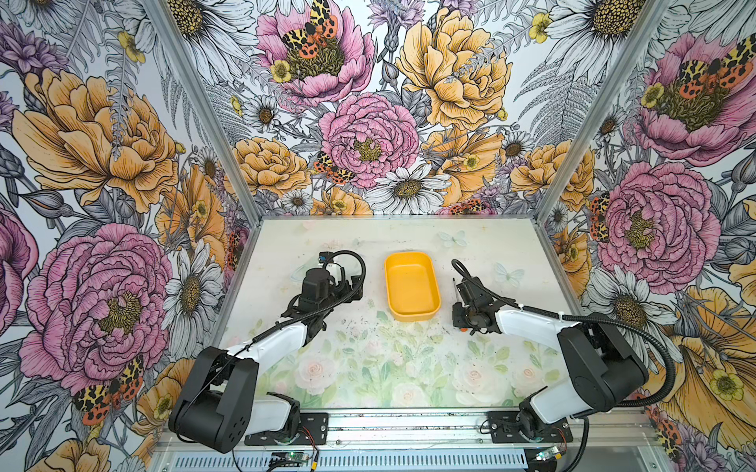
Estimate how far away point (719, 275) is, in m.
0.610
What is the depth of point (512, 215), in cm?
129.1
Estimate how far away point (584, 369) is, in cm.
46.0
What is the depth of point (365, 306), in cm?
98.2
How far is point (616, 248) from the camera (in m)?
0.878
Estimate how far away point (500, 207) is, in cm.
125.7
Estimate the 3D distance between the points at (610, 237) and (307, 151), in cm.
100.8
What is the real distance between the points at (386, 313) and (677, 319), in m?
0.729
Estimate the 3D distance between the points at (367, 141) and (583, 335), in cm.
82.7
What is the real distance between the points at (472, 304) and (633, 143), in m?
0.627
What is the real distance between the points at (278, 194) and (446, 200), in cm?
67.9
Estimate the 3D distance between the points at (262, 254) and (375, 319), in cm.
50.2
